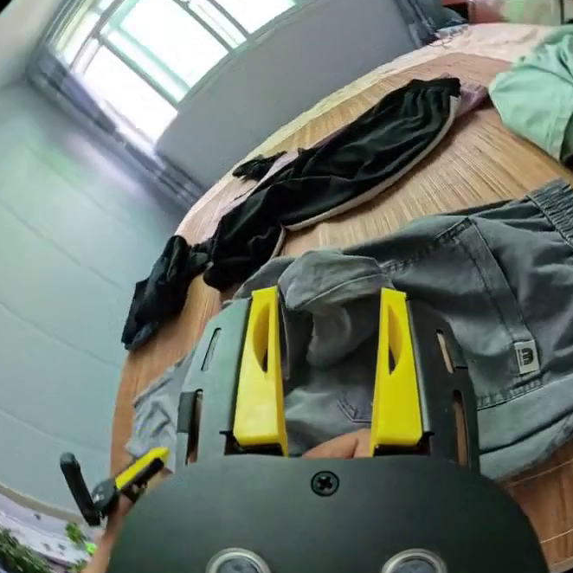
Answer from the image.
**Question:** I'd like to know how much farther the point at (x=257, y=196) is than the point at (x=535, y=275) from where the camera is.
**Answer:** 47 centimeters

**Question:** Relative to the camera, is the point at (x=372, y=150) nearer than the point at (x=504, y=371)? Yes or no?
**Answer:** no

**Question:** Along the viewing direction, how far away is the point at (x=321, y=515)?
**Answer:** 4 centimeters

